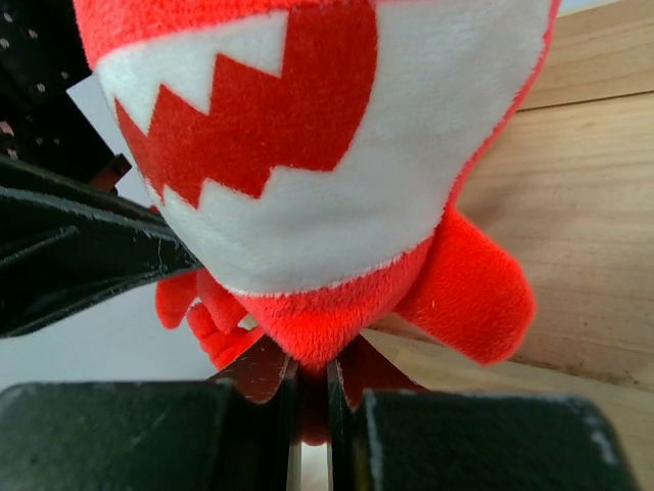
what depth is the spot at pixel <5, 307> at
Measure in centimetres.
13.3 centimetres
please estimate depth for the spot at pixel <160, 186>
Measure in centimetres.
7.5 centimetres
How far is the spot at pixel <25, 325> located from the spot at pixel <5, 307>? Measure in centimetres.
1.0 centimetres
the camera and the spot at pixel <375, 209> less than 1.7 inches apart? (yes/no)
no
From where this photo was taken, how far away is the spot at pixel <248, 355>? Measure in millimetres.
90 millimetres
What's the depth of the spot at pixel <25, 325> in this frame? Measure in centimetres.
13.1 centimetres
